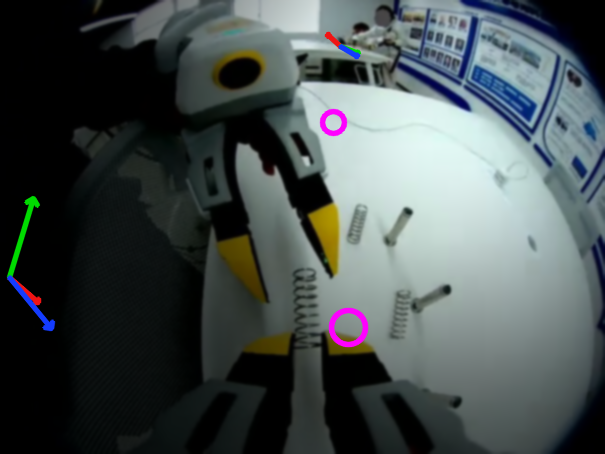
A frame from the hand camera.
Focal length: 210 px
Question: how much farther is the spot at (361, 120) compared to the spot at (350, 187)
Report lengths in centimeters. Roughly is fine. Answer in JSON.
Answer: {"answer_cm": 13}

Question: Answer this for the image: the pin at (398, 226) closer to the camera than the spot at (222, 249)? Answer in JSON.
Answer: {"answer": false}

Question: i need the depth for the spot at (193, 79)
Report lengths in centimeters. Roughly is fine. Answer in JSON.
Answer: {"answer_cm": 7}

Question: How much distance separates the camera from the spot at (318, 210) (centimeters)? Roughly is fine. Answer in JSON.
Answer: {"answer_cm": 13}

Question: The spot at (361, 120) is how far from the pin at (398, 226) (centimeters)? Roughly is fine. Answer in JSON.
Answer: {"answer_cm": 32}

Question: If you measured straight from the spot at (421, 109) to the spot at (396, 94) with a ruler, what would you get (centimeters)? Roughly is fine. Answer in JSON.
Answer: {"answer_cm": 12}

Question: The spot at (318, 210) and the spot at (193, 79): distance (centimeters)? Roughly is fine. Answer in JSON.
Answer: {"answer_cm": 11}

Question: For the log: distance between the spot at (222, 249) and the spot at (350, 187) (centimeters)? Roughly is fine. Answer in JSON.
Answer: {"answer_cm": 22}

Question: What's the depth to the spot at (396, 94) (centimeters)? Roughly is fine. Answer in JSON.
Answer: {"answer_cm": 57}

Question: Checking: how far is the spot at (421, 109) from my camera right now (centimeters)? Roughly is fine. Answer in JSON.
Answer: {"answer_cm": 51}

